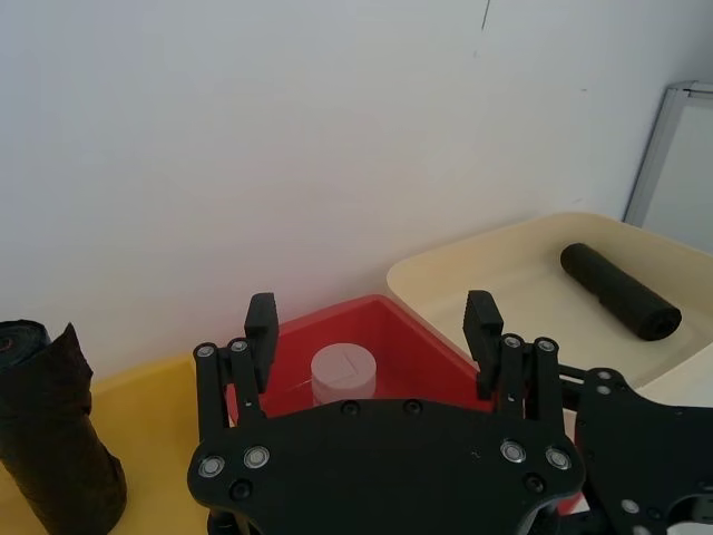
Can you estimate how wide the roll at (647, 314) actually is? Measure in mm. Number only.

49

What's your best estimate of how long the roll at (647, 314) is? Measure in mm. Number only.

176

